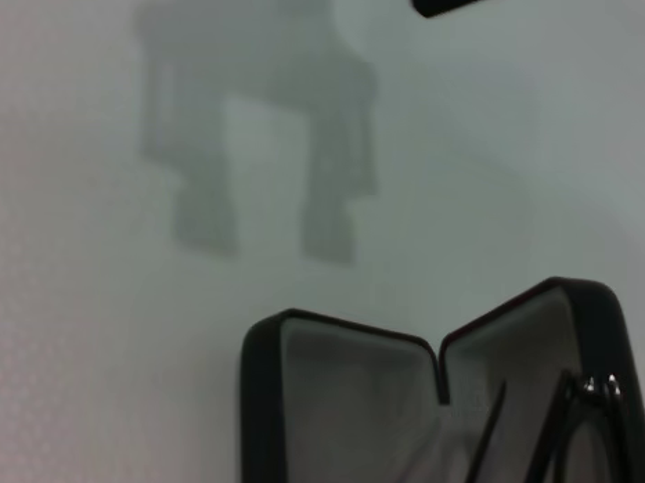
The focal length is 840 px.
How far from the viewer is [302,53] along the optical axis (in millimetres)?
321

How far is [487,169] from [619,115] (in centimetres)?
10.6

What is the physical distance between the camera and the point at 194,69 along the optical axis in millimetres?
293

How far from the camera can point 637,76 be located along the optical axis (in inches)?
17.29

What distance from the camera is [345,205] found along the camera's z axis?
309 millimetres

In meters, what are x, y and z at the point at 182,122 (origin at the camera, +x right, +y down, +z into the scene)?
(-0.047, -0.040, 0.283)

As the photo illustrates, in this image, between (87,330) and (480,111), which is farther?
(480,111)

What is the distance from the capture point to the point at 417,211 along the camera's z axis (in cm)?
32.7

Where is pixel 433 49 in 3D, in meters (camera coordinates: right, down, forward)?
(0.048, -0.084, 0.361)

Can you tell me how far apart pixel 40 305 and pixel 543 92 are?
0.254 m

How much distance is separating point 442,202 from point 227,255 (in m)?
0.101

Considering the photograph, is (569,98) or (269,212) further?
(569,98)

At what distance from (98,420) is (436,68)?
0.205 m

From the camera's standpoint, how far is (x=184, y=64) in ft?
0.957

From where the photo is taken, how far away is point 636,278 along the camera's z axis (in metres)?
0.386

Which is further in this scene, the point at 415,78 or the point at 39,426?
the point at 415,78

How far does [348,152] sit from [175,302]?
9.4 centimetres

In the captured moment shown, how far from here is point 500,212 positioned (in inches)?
13.87

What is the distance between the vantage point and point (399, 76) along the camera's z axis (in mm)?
344

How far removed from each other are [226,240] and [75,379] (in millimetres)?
66

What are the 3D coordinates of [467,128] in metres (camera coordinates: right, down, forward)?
(0.062, -0.049, 0.357)
